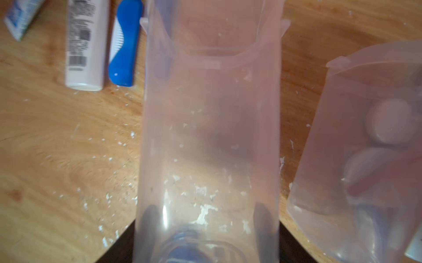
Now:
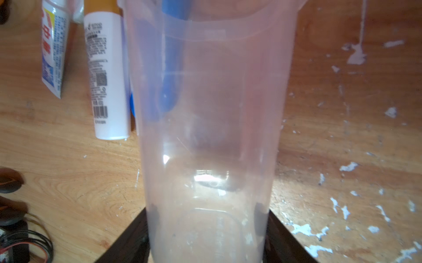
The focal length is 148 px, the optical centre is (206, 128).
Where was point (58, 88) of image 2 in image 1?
[20, 31]
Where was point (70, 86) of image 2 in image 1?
[35, 33]
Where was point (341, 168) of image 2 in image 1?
[233, 148]
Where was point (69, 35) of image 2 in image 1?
out of view
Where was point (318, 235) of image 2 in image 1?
[212, 197]
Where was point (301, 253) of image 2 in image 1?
on the gripper
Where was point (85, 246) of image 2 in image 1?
out of view
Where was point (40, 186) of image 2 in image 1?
out of view
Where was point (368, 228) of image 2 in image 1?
[243, 194]
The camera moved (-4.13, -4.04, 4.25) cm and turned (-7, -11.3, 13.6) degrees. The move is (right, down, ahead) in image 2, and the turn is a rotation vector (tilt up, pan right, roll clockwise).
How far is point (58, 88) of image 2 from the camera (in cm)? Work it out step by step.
Match in image 1: (20, 31)
Lens distortion: small, but non-square pixels can throw off triangulation
Estimated depth: about 17.3 cm
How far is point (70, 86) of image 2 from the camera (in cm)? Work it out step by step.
Match in image 1: (35, 33)
Lens distortion: small, but non-square pixels can throw off triangulation
Estimated depth: about 17.2 cm
